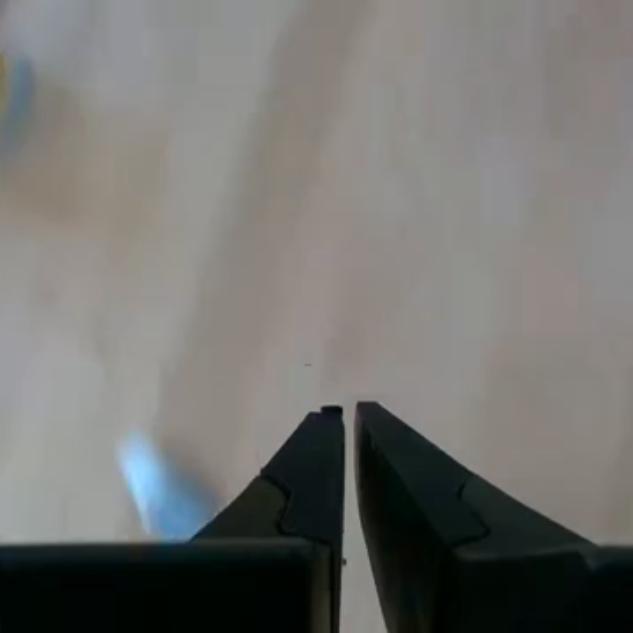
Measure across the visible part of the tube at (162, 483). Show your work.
True size ≈ 2.9 cm
Edges: (137, 509), (181, 465)
Size in pixels = √((181 - 137)² + (509 - 465)²) = 62 px
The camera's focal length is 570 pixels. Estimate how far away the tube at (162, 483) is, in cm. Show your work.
Depth = focal length × true size / size in pixels = 570 × 2.9 / 62 = 26.7 cm
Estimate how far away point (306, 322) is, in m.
0.242
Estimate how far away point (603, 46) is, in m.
0.212
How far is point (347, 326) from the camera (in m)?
0.233
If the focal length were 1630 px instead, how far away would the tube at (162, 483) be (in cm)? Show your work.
Depth = focal length × true size / size in pixels = 1630 × 2.9 / 62 = 76.2 cm
